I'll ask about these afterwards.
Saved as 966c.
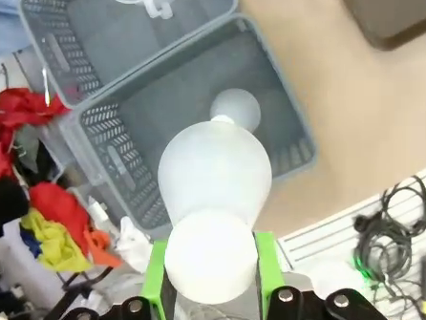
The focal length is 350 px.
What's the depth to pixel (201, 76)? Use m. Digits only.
0.571

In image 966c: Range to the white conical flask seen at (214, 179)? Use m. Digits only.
0.182

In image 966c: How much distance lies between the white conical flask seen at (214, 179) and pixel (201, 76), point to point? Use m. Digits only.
0.417

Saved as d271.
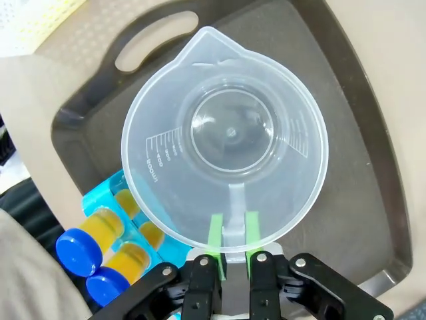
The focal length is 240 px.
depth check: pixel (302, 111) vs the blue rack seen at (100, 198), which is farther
blue rack seen at (100, 198)

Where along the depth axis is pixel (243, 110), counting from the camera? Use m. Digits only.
0.193

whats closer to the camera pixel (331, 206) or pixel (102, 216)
pixel (102, 216)

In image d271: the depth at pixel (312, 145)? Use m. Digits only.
0.110

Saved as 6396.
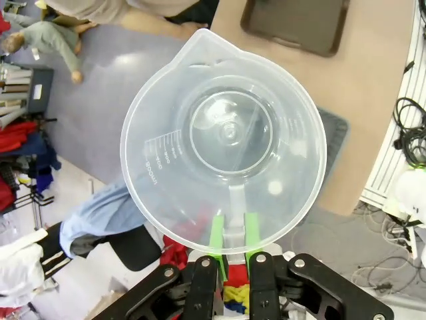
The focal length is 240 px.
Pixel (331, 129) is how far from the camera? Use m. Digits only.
0.625

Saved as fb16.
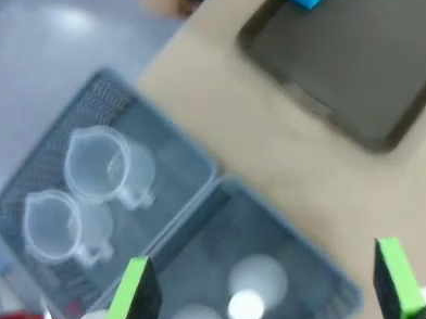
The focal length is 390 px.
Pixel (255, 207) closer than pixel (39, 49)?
yes

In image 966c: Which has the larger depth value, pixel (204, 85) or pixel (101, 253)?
pixel (101, 253)

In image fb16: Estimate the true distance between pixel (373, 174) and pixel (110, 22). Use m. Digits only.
1.511

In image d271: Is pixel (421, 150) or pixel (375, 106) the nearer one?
pixel (375, 106)

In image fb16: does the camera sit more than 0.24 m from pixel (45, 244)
yes

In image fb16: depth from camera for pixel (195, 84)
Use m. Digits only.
0.611

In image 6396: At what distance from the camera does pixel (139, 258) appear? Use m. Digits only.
1.626

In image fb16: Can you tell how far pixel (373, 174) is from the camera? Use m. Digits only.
0.539

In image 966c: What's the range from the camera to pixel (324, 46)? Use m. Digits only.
0.522

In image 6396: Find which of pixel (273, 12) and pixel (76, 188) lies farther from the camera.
pixel (76, 188)

